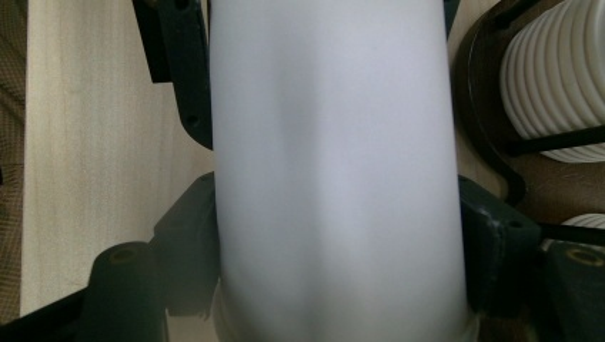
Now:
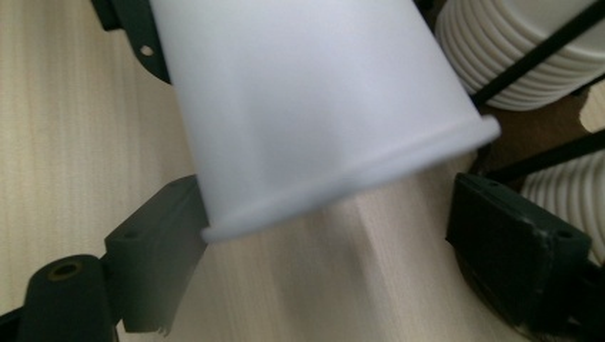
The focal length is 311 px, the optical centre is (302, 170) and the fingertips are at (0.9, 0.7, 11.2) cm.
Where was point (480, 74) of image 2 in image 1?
[541, 124]
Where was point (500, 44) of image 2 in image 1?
[576, 105]
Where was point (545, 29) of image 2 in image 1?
out of view
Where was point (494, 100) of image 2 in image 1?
[545, 149]
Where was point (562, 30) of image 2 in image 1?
out of view
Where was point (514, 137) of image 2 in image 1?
[551, 188]
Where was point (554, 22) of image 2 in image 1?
out of view
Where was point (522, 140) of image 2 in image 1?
[558, 193]
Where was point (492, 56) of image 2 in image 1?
[563, 112]
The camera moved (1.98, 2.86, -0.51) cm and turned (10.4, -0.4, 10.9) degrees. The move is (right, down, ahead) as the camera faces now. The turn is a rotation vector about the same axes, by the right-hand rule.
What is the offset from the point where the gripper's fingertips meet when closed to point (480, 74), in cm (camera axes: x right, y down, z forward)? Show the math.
Match in image 1: (541, 124)
Lens distortion: small
Corrected for the turn = (541, 124) rotated by (-10.4, 0.4, -10.9) degrees = (531, 137)
Parallax in y = 137 − 74 = 63 px
Pixels from centre = 137 − 170 = -33 px
Depth = (focal length × move down − pixels from centre × move ahead) / parallax = (311 × 2.86 − (-33) × (-0.51)) / 63 = (889.46 − 16.83) / 63 = 872.63 / 63 = 13.9 cm
Right of the camera = (x − centre x) × depth / focal length = (480 − 302) × 13.9 / 311 = 8.0 cm
Down from the camera = (y − centre y) × depth / focal length = (74 − 170) × 13.9 / 311 = -4.3 cm
From the fingertips = (right, down, depth) − fingertips = (8.0, -4.3, 13.9) − (0.9, 0.7, 11.2) = (7.1, -5.0, 2.7) cm
Between the fingers? no
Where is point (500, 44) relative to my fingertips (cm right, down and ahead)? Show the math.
Match in image 1: (576, 105)
Lens distortion: small
Corrected for the turn = (576, 105) rotated by (-10.4, 0.4, -10.9) degrees = (559, 113)
Parallax in y = 113 − 44 = 69 px
Pixels from centre = 113 − 170 = -57 px
Depth = (focal length × move down − pixels from centre × move ahead) / parallax = (311 × 2.86 − (-57) × (-0.51)) / 69 = (889.46 − 29.07) / 69 = 860.39 / 69 = 12.5 cm
Right of the camera = (x − centre x) × depth / focal length = (500 − 302) × 12.5 / 311 = 8.0 cm
Down from the camera = (y − centre y) × depth / focal length = (44 − 170) × 12.5 / 311 = -5.1 cm
From the fingertips = (right, down, depth) − fingertips = (8.0, -5.1, 12.5) − (0.9, 0.7, 11.2) = (7.1, -5.8, 1.3) cm
Between the fingers? no
